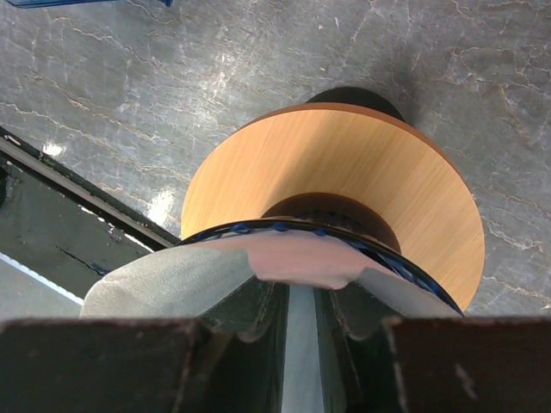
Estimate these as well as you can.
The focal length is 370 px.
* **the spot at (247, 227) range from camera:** 8.4 centimeters.
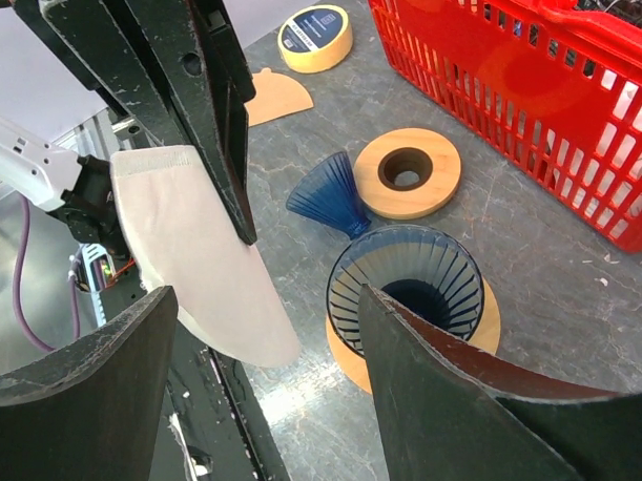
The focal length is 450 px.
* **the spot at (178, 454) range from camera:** 46.3 centimeters.
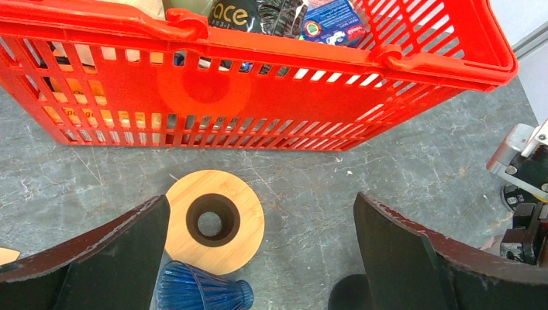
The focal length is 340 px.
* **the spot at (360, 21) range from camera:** 45.5 centimeters.
